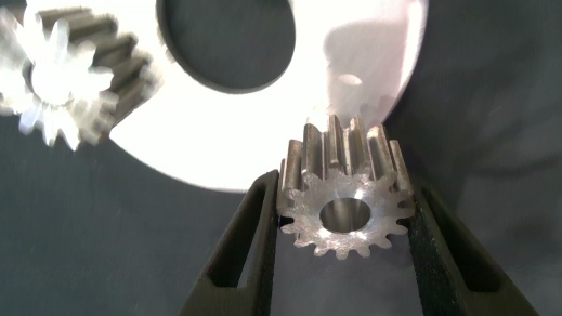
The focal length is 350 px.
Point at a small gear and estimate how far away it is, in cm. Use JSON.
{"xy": [345, 194], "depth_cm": 10.0}
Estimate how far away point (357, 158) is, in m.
0.099
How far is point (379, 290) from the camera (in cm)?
20.7
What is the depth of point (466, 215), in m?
0.179
